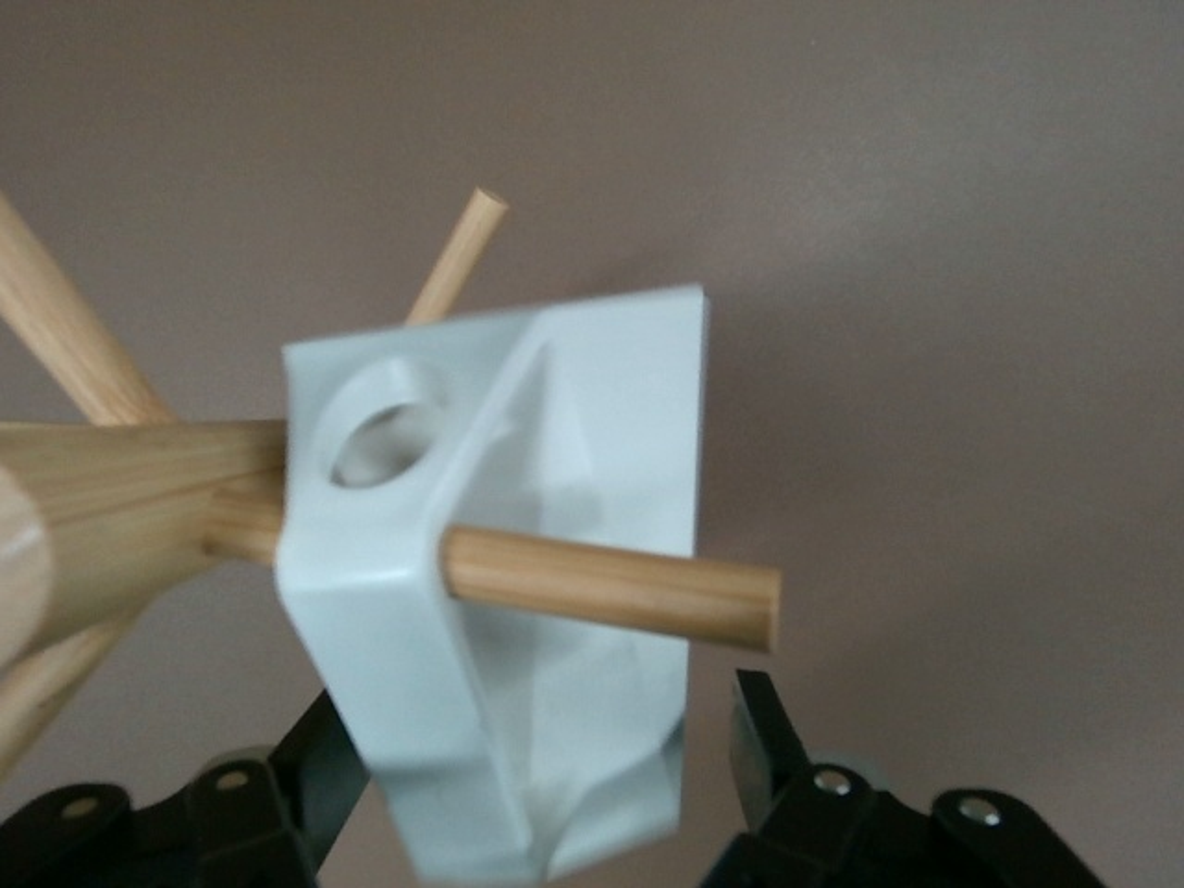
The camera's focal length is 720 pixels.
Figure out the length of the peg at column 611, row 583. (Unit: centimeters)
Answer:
It's about 4.2 centimeters long.
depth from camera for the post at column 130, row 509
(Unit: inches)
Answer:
The camera is 3.2 inches from the post at column 130, row 509.
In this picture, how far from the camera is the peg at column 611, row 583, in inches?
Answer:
It's about 3.4 inches away.
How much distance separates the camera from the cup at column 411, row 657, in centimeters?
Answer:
9.8 centimeters from the camera.
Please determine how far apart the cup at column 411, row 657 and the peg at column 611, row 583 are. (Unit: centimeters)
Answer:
3.1 centimeters
